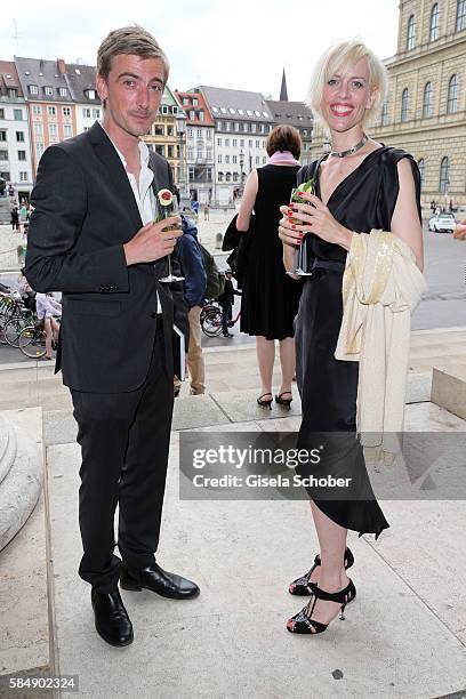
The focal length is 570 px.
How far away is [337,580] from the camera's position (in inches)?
84.9

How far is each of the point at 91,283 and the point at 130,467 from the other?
825 mm

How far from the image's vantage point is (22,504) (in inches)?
99.5

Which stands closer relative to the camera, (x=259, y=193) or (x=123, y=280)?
(x=123, y=280)

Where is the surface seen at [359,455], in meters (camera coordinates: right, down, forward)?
(0.46, 0.38, 2.06)

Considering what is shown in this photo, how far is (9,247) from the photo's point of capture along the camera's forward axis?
25.0 metres

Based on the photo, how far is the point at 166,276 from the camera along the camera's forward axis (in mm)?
2094

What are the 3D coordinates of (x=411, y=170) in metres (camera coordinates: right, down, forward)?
(0.57, -0.57, 1.81)

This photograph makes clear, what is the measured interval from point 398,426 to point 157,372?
2.94 ft

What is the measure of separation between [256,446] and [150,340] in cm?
187

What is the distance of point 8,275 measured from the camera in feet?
54.2

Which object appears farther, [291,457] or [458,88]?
[458,88]

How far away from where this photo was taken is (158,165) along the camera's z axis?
2.17m

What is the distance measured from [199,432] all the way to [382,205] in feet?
7.89

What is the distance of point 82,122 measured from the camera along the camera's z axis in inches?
2822

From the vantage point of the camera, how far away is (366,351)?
6.21ft

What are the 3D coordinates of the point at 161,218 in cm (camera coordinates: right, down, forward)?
(-23, -43, 187)

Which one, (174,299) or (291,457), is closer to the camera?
(174,299)

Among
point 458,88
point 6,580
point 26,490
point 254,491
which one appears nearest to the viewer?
point 6,580

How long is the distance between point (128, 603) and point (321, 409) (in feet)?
3.74

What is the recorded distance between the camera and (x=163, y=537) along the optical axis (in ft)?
9.00

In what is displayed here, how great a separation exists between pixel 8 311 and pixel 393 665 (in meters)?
10.0

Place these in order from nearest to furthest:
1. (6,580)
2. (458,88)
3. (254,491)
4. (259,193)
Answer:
(6,580) → (254,491) → (259,193) → (458,88)
